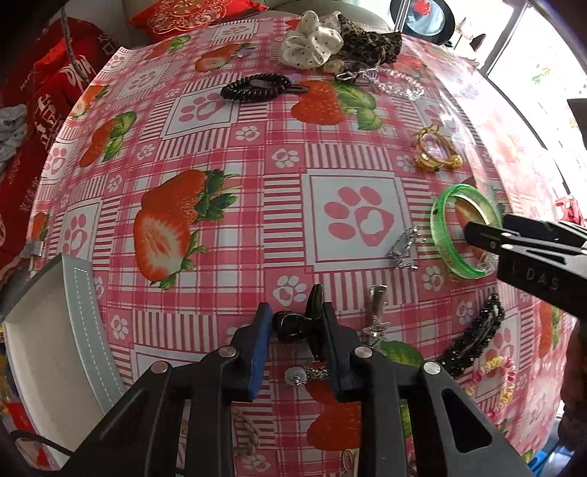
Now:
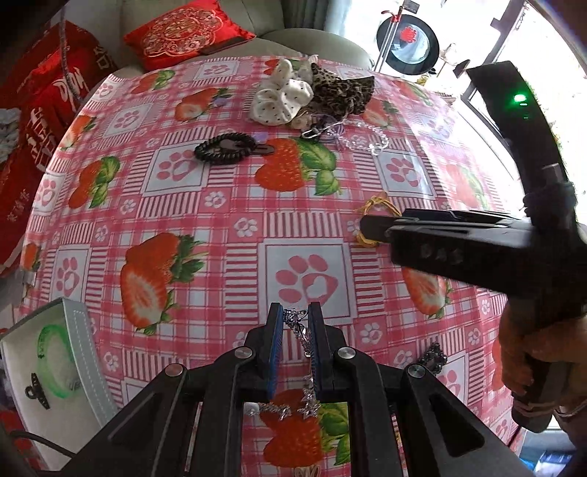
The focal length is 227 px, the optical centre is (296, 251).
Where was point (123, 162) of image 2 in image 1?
[140, 114]
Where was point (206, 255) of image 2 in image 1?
[239, 188]
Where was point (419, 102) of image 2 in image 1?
[445, 62]
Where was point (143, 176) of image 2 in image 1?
[163, 122]
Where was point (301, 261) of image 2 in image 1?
[352, 192]
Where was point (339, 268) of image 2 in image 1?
[394, 203]
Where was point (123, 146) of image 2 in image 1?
[139, 101]
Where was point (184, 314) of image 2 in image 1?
[211, 258]
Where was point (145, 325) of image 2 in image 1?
[161, 277]
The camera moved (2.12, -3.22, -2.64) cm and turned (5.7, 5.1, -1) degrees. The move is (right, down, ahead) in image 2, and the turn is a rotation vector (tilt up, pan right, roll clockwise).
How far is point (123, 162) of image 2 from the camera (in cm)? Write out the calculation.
Same point in image 1: (140, 114)
Lens distortion: too large to triangulate
Depth by eye ~ 19.8 cm
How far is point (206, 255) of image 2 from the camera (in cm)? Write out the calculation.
Same point in image 1: (239, 188)
Lens distortion: small
With the camera's turn undone = (239, 188) rotated by (-5.7, -5.1, 1) degrees = (219, 209)
Disparity in y = 209 - 255 = -46 px
Pixels from centre = 209 - 251 = -42 px
Depth = (focal length * move down - pixels from centre * move ahead) / disparity = (227 * (-3.22) - (-42) * (-2.64)) / (-46) = (-730.94 - 110.88) / (-46) = -841.82 / (-46) = 18.3 cm
